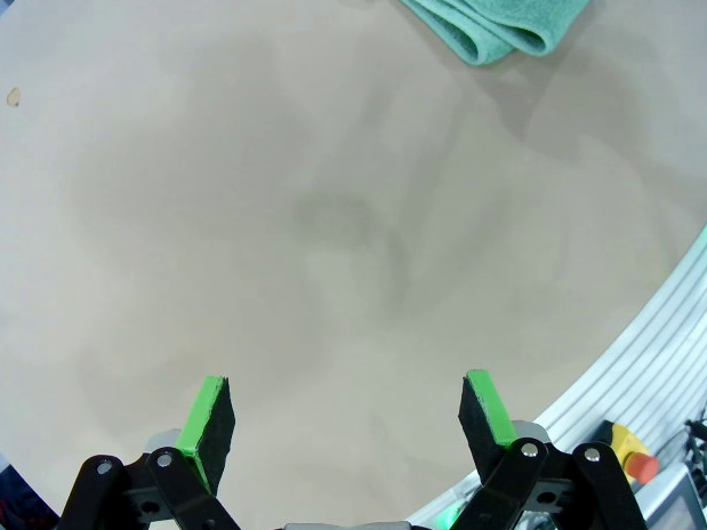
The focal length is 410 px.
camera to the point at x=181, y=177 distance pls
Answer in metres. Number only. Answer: 0.267
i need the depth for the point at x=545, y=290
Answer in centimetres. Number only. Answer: 30.2
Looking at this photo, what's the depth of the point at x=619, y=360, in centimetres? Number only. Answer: 47.2
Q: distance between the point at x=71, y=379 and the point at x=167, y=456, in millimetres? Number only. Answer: 260
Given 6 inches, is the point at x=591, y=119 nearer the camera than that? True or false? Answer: False
